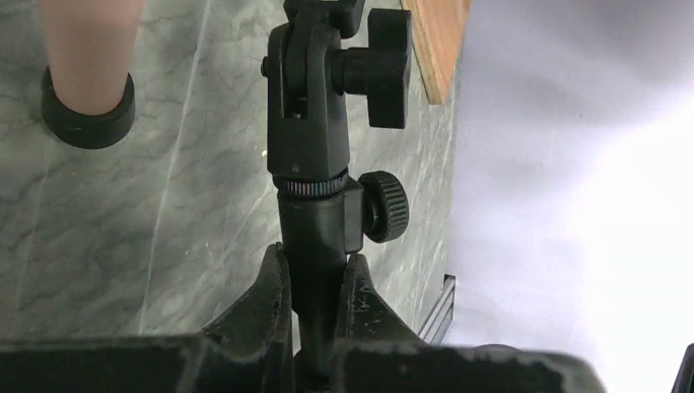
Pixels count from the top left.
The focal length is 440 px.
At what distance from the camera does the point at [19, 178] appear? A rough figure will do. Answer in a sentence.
The z-distance from the camera to the point at [19, 178] is 10cm.
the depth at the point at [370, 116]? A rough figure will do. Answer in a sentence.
The z-distance from the camera to the point at [370, 116] is 11cm.
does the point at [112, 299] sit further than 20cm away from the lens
no
